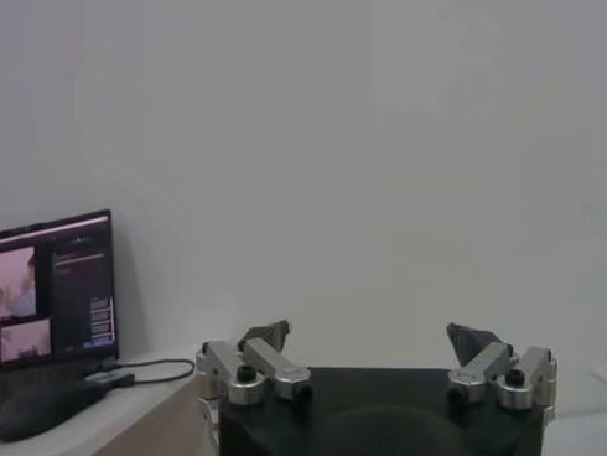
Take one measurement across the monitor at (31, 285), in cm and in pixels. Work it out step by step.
True size ≈ 23.6 cm
Opposite edges: (25, 227), (41, 364)
Size in pixels = √((41 - 25)² + (364 - 227)²) = 138 px
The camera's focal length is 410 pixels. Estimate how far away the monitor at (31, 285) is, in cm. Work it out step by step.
Depth = focal length · true size / size in pixels = 410 · 23.6 / 138 = 70.1 cm
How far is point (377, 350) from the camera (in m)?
0.647
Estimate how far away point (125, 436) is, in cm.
45.1
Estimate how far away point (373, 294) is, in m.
0.645
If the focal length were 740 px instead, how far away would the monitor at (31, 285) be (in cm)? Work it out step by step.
Depth = focal length · true size / size in pixels = 740 · 23.6 / 138 = 126.6 cm
